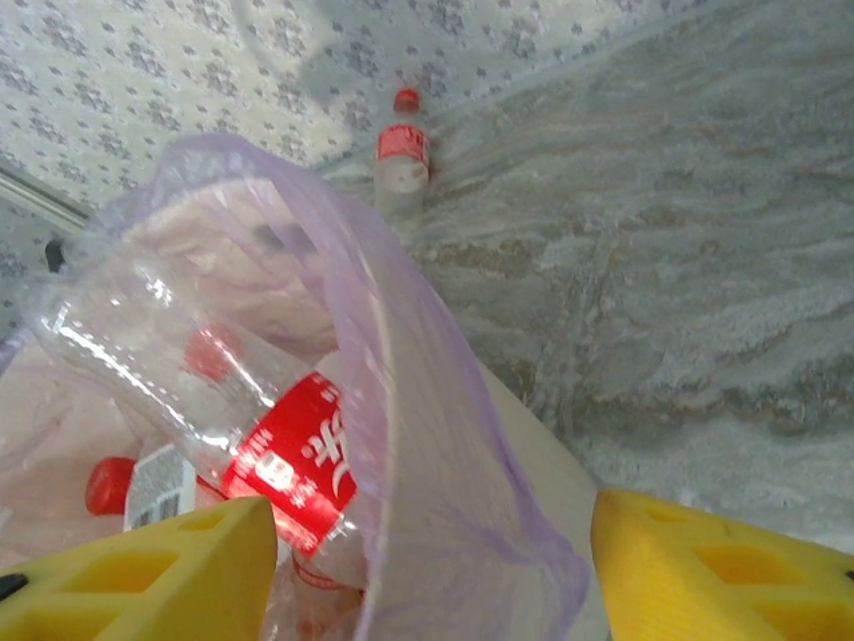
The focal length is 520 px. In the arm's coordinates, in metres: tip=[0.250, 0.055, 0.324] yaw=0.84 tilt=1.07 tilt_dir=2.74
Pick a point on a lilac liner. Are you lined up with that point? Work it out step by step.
Lilac liner: pixel (441, 456)
Where the gripper would land, going straight down: (687, 593)
Error right in the image ~ -0.012 m
Error up in the image ~ 0.019 m
Image right, in the arm's axes = (cos(yaw), sin(yaw)) = (cos(0.84), sin(0.84)) = (0.667, 0.745)
Image up, in the arm's axes = (-sin(yaw), cos(yaw)) = (-0.745, 0.667)
Move = error right * image right + error up * image up = -0.012 * (0.667, 0.745) + 0.019 * (-0.745, 0.667) = (-0.022, 0.004) m
Target = tip + move = (0.250, 0.055) + (-0.022, 0.004) = (0.228, 0.059) m
Length of the move = sqrt((-0.022)**2 + 0.004**2) = 0.022 m
Lined up (within 0.02 m)? 0.022 >= 0.02, so no
